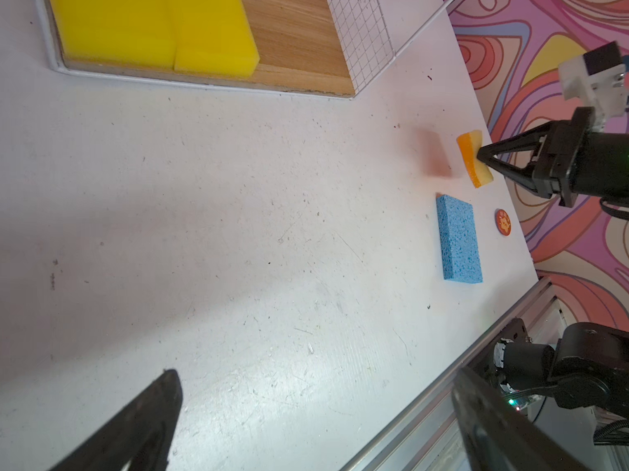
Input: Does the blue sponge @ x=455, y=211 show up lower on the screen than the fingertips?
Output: No
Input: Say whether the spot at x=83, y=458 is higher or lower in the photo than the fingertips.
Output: Lower
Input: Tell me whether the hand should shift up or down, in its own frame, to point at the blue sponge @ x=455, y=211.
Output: Down
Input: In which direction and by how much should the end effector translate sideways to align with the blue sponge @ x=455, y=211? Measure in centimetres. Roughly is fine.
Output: 22 cm right
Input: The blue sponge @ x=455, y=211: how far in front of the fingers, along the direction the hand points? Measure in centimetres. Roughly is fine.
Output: Approx. 33 cm
